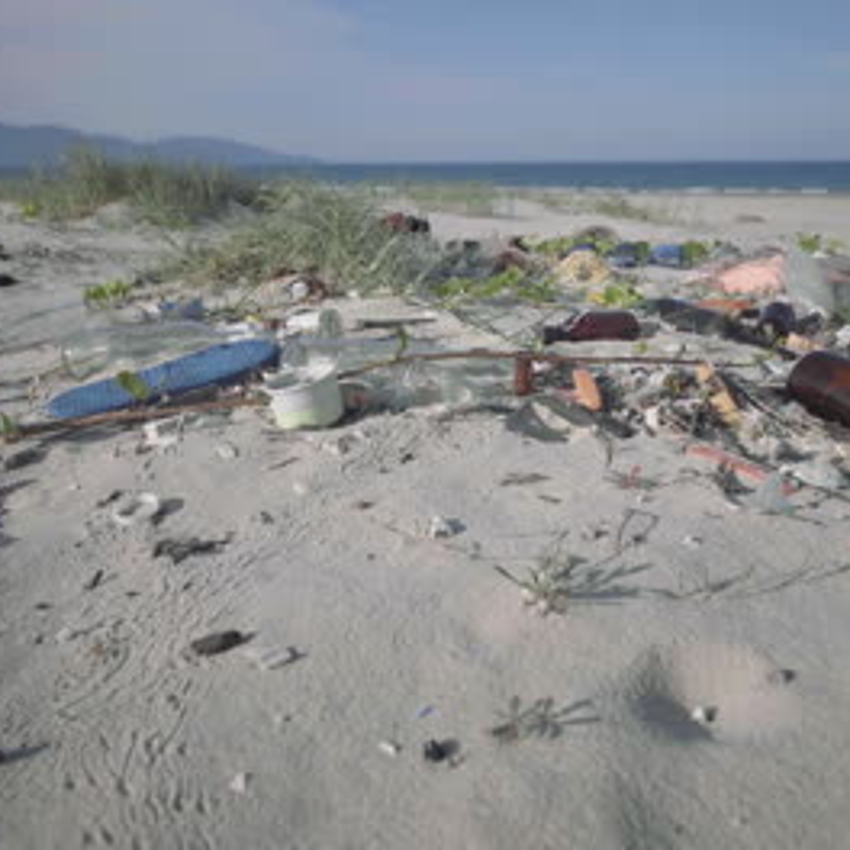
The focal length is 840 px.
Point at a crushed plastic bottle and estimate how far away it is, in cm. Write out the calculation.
Pixel: (136, 346)
Edges: (62, 358), (239, 330)
Size in the image = √((239 − 62)² + (358 − 330)²) = 179 px
True size ≈ 29.1 cm
Distance = focal length × true size ÷ size in the image = 840 × 29.1 ÷ 179 = 136.6 cm
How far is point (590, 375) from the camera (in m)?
1.127
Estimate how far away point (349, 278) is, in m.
1.675
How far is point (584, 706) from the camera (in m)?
0.620
